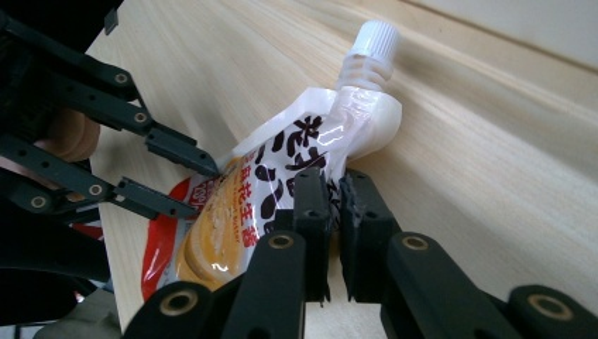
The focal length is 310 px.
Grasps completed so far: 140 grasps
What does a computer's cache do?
It keeps frequently used data close at hand so it can be accessed faster.
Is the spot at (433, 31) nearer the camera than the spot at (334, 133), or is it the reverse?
the spot at (334, 133)
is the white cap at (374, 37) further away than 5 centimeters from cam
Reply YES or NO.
YES
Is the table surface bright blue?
No, it's light wood-coloured.
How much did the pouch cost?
Can't tell from the photo.
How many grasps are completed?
So far, 140 grasps have been completed.
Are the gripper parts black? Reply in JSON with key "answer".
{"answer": "yes"}
